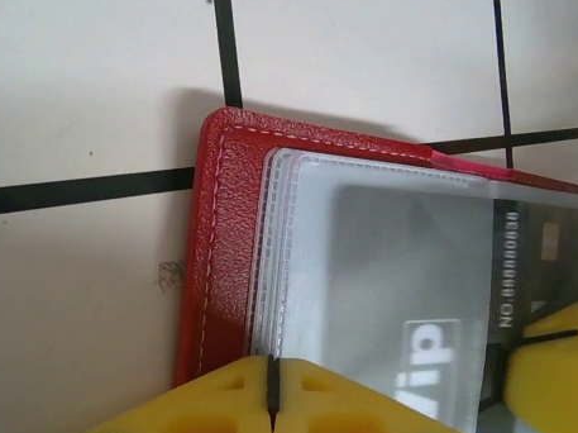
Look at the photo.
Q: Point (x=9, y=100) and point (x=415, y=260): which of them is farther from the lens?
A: Point (x=415, y=260)
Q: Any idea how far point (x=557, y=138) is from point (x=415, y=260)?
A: 102 millimetres
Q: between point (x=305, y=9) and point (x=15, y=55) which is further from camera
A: Point (x=305, y=9)
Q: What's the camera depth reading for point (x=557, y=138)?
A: 179 millimetres
